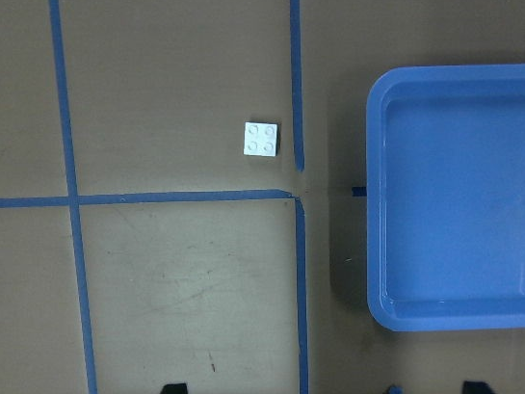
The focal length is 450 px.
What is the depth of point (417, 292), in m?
0.495
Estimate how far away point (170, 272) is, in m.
0.491
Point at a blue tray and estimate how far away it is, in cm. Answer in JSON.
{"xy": [484, 152], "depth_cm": 47.0}
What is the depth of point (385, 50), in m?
0.455
